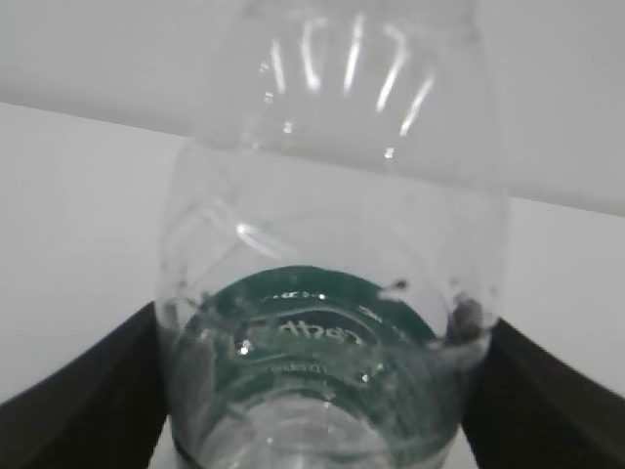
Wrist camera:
How far apart, point to point, are the spot at pixel (494, 100) and the spot at pixel (452, 35)?
1: 5.4 cm
2: 11.8 cm
3: 25.8 cm
Answer: 1
How far apart, point to point, are the spot at pixel (141, 314) and the spot at pixel (421, 147)?
1: 28.7 cm
2: 19.7 cm
Answer: 1
How far apart, point to point, are the spot at pixel (563, 348) and the spot at pixel (5, 111)?
1: 40.7 cm
2: 178.3 cm
3: 85.2 cm
4: 19.4 cm
Answer: 1
